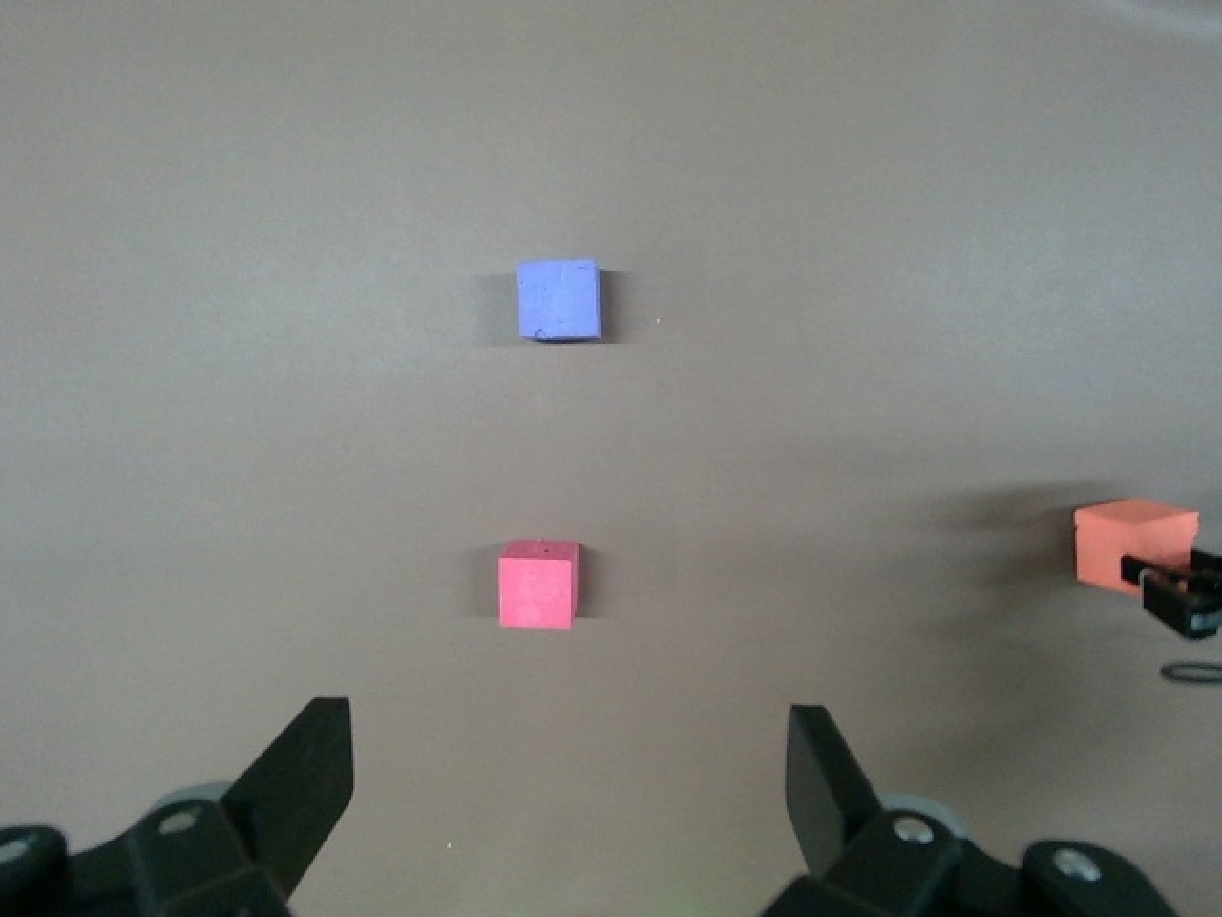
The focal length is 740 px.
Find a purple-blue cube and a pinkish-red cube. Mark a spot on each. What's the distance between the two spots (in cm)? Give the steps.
Purple-blue cube: at (560, 302), depth: about 57.7 cm
Pinkish-red cube: at (539, 581), depth: about 60.9 cm
Difference across the image: about 22.3 cm
Depth difference = 60.9 - 57.7 = 3.2 cm
Distance = sqrt(difference across the image^2 + depth difference^2) = sqrt(22.3^2 + 3.2^2) = 22.5 cm
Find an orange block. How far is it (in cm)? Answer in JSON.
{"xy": [1137, 541], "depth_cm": 57.3}
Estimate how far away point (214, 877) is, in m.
0.09
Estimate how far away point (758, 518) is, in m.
0.65
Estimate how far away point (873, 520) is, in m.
0.65
